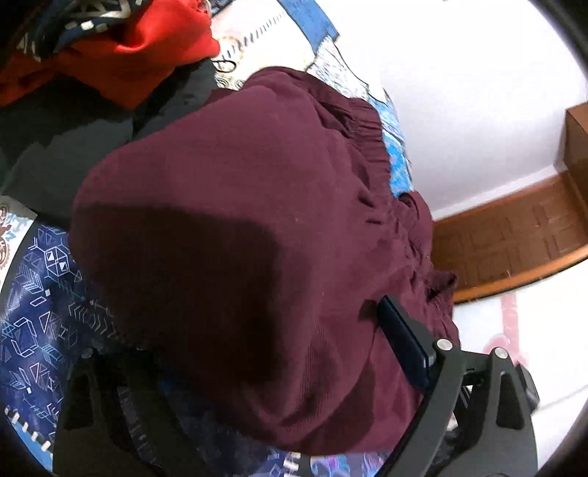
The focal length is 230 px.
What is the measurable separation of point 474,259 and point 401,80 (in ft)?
4.80

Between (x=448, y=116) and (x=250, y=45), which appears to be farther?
(x=448, y=116)

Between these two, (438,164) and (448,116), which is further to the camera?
(438,164)

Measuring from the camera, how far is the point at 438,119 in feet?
3.50

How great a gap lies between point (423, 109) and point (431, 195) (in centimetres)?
87.9

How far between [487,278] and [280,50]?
1.93 m

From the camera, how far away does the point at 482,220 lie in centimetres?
146.4

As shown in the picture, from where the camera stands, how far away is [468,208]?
161.4cm

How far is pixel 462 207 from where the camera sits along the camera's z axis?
166.0cm

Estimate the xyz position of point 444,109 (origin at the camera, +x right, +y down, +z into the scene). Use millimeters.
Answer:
(915, -787, 989)

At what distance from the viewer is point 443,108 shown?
993 mm

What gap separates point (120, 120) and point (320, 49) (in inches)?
17.08

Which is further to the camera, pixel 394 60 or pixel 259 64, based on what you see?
pixel 394 60

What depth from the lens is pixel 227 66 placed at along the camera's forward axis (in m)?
0.22

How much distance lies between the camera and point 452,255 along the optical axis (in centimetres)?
159.2

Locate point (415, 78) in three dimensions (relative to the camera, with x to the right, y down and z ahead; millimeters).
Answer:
(664, -880, 885)

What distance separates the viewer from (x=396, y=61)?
829 mm

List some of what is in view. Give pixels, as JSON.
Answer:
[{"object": "red garment", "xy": [121, 47]}]
